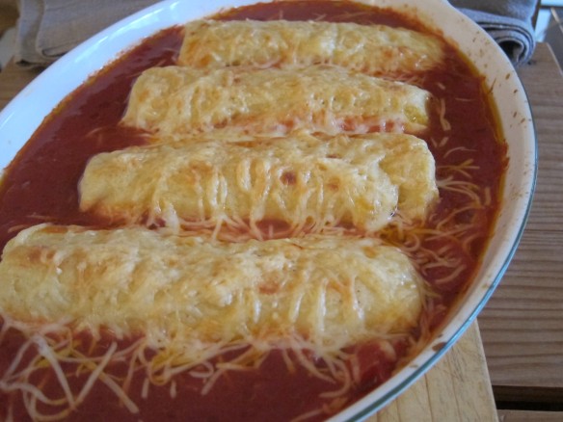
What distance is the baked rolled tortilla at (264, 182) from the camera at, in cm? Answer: 36.8 centimeters
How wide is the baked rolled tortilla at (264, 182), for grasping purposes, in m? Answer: 0.032 meters
